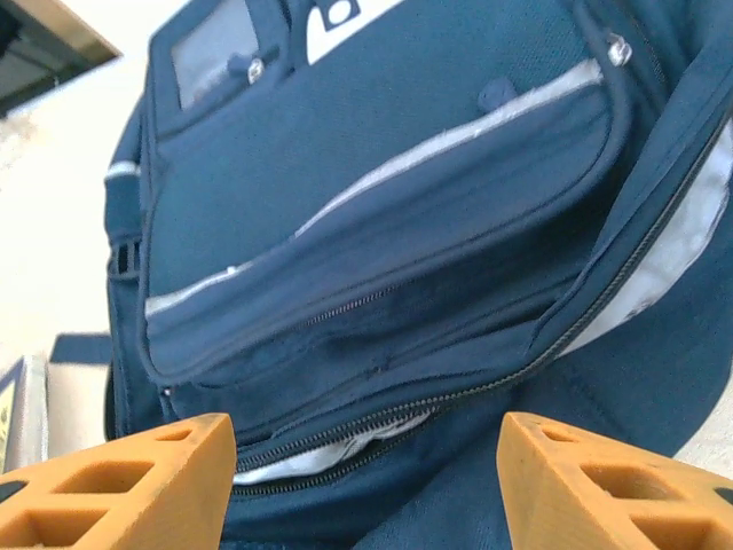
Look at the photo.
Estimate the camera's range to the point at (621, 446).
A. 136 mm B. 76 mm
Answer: B.
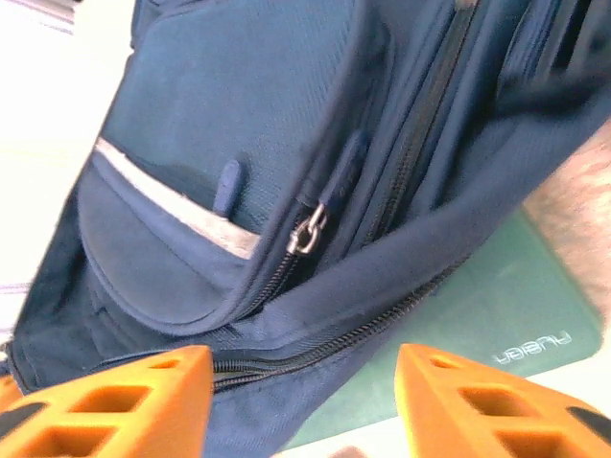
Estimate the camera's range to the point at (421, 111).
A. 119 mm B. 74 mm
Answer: A.
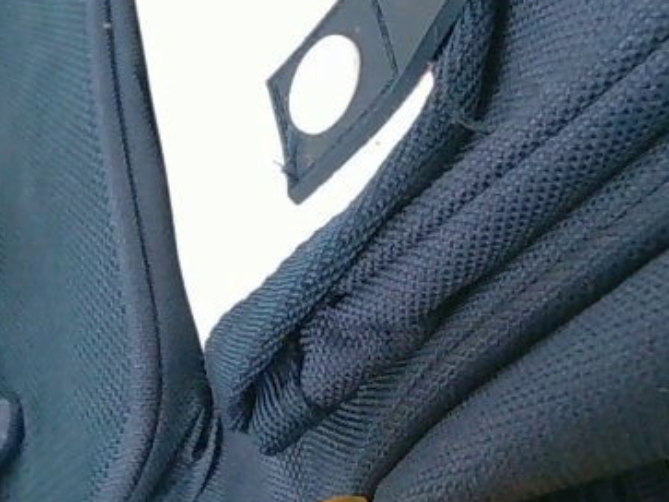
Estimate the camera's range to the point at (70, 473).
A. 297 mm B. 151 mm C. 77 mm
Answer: B.
